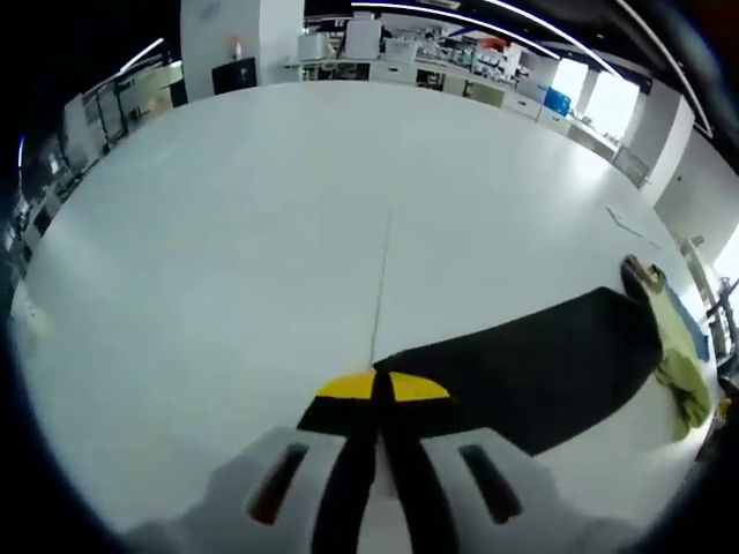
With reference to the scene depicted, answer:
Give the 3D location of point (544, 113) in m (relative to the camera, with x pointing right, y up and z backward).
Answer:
(1.574, 1.503, -1.560)

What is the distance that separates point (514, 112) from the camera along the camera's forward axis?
1.648 m

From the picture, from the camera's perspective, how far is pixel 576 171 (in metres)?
0.409

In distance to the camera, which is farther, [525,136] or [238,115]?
[525,136]

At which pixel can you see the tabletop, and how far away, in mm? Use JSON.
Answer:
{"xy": [265, 208], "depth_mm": 214}

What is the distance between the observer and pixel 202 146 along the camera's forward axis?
0.321m

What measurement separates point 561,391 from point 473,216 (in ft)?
0.607

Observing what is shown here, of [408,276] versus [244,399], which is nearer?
[244,399]

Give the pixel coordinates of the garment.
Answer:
(684, 381)

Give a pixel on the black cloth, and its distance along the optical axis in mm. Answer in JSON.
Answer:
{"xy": [520, 368], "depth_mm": 144}

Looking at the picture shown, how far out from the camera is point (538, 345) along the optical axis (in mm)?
154

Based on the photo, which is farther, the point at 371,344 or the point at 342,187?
the point at 342,187

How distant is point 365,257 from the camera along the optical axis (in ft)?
0.613

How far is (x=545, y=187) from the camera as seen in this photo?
30.6 centimetres

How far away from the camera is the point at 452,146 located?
341 millimetres

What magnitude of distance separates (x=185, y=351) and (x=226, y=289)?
5.9 centimetres

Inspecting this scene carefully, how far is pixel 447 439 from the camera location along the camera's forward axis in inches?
2.39

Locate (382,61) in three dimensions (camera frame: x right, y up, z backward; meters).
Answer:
(0.023, 1.727, -1.461)

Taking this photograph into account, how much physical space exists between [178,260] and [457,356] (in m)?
0.247

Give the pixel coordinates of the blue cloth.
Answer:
(692, 329)

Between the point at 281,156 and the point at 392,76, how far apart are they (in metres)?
1.974
